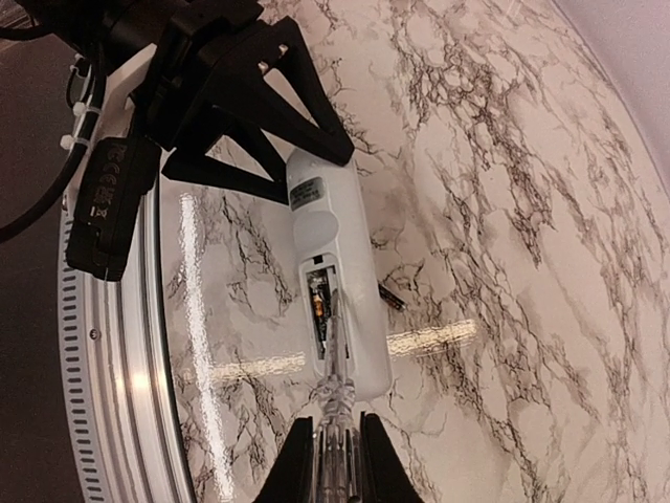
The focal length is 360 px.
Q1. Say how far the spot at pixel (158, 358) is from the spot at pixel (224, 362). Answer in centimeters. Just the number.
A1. 6.6

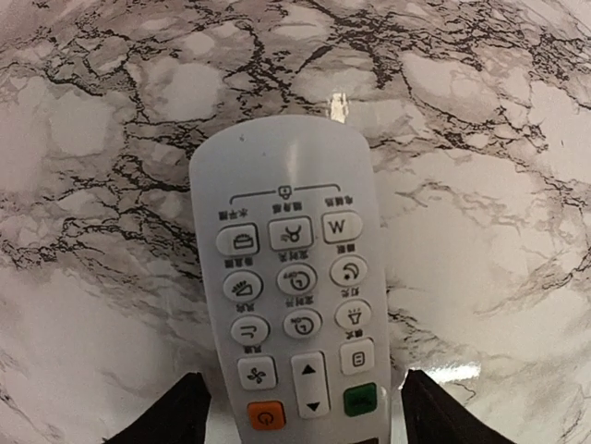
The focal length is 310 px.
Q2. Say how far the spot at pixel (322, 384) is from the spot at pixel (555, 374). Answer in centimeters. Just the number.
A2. 12.2

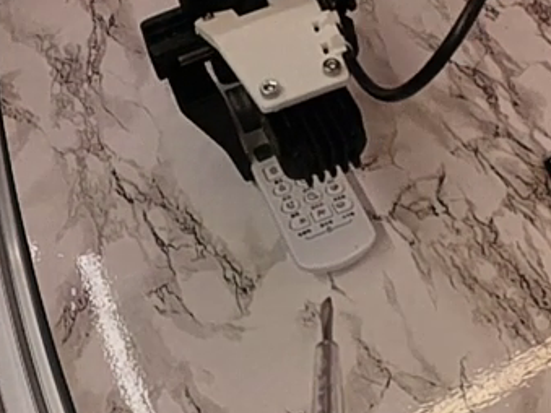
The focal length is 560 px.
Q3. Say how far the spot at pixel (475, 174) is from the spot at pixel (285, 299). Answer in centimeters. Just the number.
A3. 13.4

